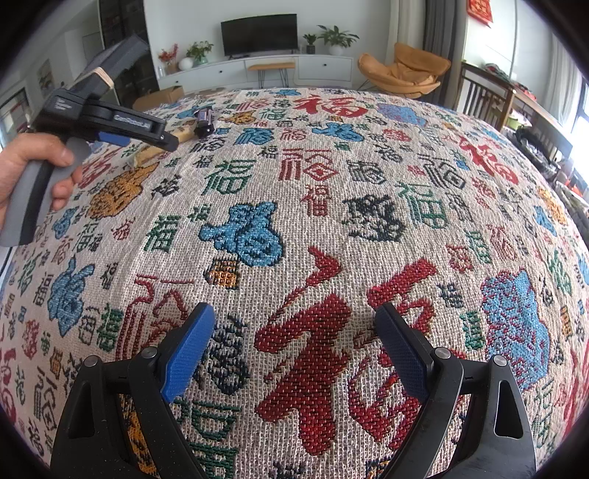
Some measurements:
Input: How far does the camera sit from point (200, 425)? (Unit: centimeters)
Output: 7.8
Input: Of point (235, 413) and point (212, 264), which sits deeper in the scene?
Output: point (212, 264)
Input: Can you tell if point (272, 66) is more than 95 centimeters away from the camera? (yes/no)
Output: Yes.
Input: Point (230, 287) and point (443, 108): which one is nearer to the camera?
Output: point (230, 287)
